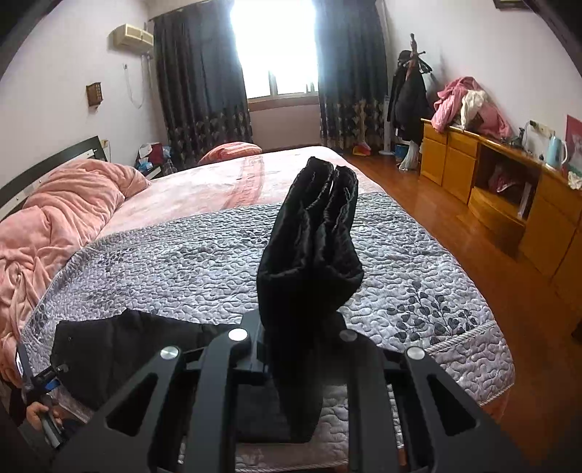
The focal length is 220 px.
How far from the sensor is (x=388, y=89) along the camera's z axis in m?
2.673

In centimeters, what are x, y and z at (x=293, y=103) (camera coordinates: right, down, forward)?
(2.4, -195.9, 283.9)

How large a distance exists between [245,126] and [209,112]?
1.929ft

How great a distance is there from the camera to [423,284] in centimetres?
43.1

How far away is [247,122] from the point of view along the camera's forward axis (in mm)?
2797

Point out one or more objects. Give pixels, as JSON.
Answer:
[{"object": "wooden dresser", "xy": [509, 189]}, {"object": "pants", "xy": [312, 254]}, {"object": "pink blanket", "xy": [54, 218]}]

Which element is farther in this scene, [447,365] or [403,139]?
[403,139]

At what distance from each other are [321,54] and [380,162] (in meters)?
1.811

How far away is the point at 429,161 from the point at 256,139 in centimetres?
232.6

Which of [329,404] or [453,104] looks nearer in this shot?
[329,404]

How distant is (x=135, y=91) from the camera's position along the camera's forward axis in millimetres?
1843

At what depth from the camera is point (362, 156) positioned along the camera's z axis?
3079mm

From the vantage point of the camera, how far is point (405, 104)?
184.5 centimetres

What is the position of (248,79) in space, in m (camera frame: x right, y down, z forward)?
(-0.622, -2.281, 2.592)

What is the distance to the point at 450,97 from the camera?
4.321ft

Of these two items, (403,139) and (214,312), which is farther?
(403,139)

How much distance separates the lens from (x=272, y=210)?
0.777 metres

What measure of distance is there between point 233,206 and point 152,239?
13.54 inches
